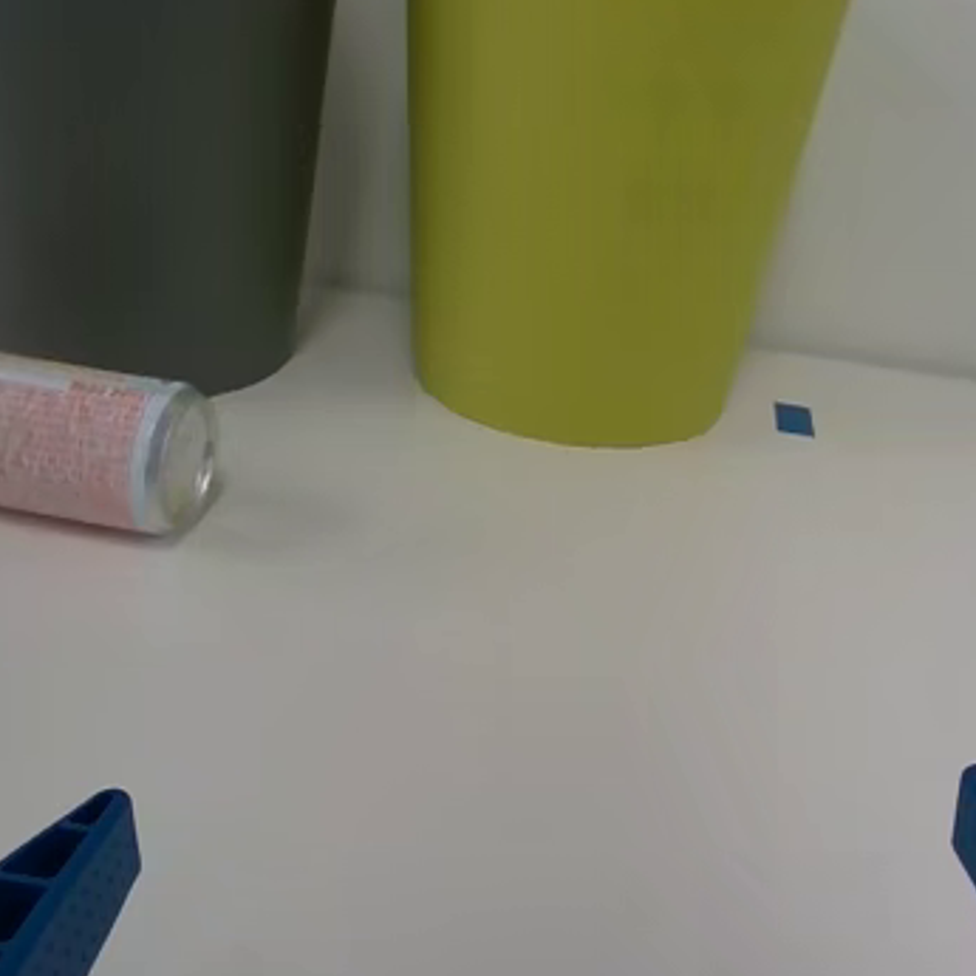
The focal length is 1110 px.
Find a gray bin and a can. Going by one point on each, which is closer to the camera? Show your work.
Gray bin: pixel (106, 80), depth ≈ 41.1 cm
Can: pixel (12, 434), depth ≈ 35.9 cm
Depths: 35.9 < 41.1
Closer to the camera: can
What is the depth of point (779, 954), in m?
0.259
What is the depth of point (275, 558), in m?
0.385
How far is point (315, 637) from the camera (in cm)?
34.7
